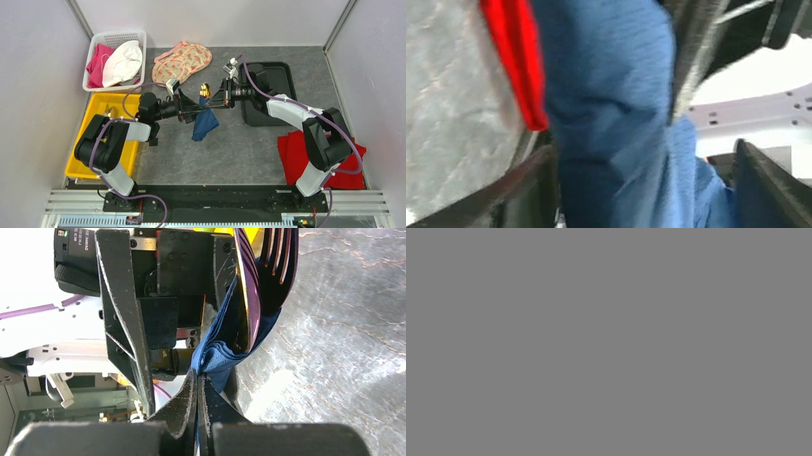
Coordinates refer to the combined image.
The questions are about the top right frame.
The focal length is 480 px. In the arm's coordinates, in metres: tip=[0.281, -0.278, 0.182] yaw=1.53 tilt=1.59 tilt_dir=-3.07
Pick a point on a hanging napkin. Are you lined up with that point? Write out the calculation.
Hanging napkin: at (620, 165)
Where the gripper would land if lowered vertically: (646, 153)
Error right in the image: about -0.026 m
Error up in the image: about -0.024 m
Image right, in the arm's axes = (cos(yaw), sin(yaw)) = (cos(1.53), sin(1.53)) = (0.041, 0.999)
Image up, in the arm's axes = (-sin(yaw), cos(yaw)) = (-0.999, 0.041)
Move = error right * image right + error up * image up = -0.026 * (0.041, 0.999) + (-0.024) * (-0.999, 0.041) = (0.023, -0.027) m
New position = tip + move = (0.281, -0.278) + (0.023, -0.027) = (0.304, -0.305) m
Length of the move = sqrt(0.023^2 + (-0.027)^2) = 0.035 m
Lined up (within 0.02 m)? 0.035 >= 0.02, so no
